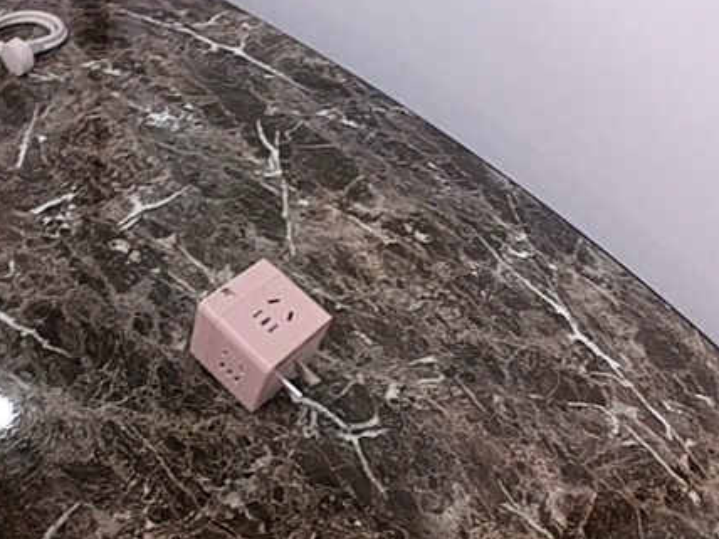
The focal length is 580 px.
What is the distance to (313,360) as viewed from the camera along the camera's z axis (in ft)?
1.29

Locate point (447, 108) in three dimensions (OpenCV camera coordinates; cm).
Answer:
(10.4, -18.8, 65.0)

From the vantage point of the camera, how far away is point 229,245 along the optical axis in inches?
17.06

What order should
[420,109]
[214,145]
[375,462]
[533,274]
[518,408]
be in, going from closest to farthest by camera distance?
[375,462] → [518,408] → [214,145] → [533,274] → [420,109]

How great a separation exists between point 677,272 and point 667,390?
0.16 metres

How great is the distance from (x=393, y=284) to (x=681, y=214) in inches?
13.66

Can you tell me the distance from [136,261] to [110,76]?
242 mm

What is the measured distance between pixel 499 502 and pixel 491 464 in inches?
1.15

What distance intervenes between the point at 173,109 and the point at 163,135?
40 millimetres

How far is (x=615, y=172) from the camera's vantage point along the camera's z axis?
0.58 meters

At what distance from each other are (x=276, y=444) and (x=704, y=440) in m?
0.42

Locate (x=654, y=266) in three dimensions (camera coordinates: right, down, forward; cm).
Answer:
(34.1, -0.6, 60.9)

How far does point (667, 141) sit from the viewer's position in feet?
1.75

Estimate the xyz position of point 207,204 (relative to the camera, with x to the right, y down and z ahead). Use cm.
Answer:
(-12.2, -5.3, 45.2)

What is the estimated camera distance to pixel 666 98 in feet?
1.68

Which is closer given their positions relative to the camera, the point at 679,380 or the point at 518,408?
the point at 518,408

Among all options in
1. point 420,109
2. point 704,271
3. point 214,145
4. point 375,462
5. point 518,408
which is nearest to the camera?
point 375,462

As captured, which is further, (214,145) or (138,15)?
(138,15)

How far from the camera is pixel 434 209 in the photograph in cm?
54.4

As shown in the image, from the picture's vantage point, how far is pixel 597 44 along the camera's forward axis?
1.711ft

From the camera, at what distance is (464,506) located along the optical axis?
360 millimetres

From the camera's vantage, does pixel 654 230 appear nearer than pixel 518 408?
No

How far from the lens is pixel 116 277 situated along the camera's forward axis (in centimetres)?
38.1
